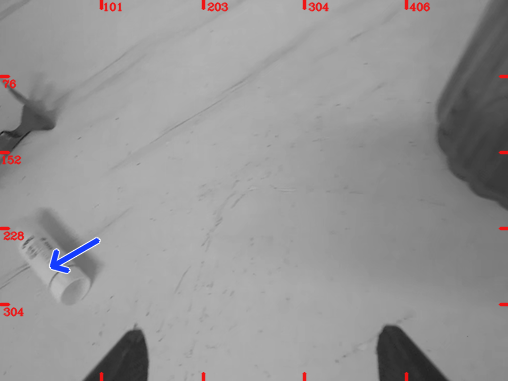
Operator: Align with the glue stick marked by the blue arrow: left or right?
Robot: left
